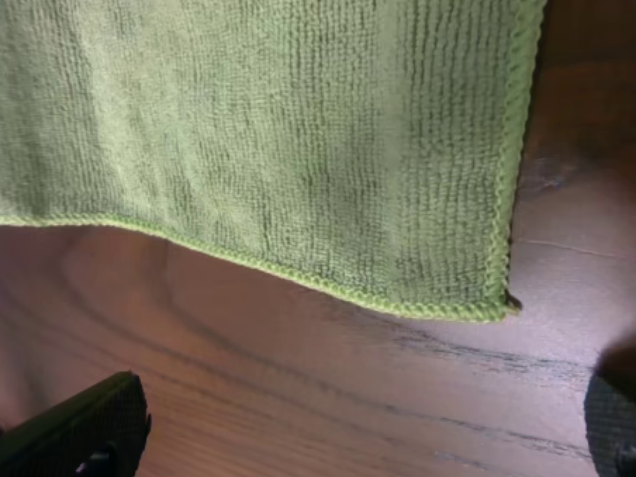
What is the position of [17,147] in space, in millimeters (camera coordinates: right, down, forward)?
(-106, -33, 172)

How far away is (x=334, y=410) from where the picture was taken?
0.145 metres

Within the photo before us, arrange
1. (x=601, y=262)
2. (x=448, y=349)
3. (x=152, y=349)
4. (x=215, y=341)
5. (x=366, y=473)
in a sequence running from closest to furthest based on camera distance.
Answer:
(x=601, y=262) < (x=448, y=349) < (x=366, y=473) < (x=215, y=341) < (x=152, y=349)

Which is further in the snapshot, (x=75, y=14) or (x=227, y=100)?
(x=75, y=14)

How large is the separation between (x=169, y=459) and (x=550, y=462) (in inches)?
7.80

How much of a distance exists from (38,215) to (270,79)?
114 mm

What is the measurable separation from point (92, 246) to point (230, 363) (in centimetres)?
9.0

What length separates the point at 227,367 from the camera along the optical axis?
17.7 cm

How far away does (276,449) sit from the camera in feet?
0.571

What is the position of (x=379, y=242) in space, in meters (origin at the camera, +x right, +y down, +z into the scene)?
(0.015, 0.001, 0.109)

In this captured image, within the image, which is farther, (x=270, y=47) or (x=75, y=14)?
(x=75, y=14)

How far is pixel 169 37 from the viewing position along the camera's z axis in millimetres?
134

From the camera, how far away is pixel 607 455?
83 millimetres

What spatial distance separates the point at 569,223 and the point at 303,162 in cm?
6.5

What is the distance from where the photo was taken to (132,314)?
0.690 feet

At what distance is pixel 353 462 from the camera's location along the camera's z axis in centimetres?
14.7

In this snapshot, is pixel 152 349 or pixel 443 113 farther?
pixel 152 349

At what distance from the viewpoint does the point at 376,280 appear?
11.2cm

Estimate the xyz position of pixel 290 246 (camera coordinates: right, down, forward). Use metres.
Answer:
(-0.007, 0.002, 0.130)

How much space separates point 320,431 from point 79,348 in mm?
174

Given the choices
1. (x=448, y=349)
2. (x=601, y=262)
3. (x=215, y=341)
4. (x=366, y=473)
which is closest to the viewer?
(x=601, y=262)

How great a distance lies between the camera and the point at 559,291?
0.291ft
